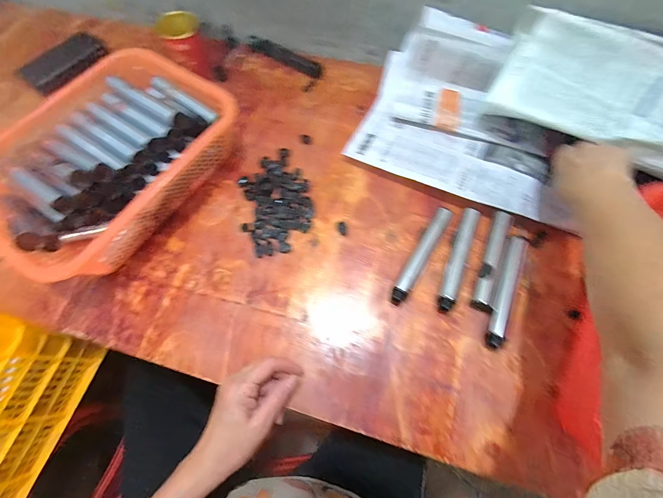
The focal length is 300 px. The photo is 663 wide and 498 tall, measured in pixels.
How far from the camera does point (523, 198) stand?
451 millimetres

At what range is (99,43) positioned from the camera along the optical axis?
0.592 metres

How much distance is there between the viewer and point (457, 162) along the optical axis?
1.542 feet

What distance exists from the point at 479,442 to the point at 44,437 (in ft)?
2.357

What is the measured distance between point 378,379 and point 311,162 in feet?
1.121

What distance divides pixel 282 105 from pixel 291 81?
59mm

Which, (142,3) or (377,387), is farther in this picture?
(142,3)

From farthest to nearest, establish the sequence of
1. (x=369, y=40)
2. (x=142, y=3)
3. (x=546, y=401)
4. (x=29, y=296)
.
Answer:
(x=142, y=3) > (x=369, y=40) > (x=29, y=296) > (x=546, y=401)

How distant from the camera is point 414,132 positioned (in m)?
0.507

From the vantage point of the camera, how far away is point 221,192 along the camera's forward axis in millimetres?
483

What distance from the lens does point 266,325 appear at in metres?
0.402

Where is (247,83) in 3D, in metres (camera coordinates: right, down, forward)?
(-0.157, -0.308, 0.563)

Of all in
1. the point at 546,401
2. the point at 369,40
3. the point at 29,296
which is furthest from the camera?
the point at 369,40

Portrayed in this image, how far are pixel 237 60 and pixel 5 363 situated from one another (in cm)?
62.9

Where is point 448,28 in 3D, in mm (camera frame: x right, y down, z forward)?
(180, -340, 467)

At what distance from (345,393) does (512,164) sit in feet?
1.397

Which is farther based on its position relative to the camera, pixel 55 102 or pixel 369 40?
pixel 369 40

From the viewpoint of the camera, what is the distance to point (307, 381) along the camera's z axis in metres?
0.370

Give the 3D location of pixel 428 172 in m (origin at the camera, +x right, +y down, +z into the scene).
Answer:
(0.149, -0.118, 0.466)

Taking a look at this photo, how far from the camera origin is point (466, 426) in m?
0.350

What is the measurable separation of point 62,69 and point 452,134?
724 millimetres

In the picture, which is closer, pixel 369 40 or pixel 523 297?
pixel 523 297

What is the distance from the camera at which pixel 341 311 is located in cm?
40.7
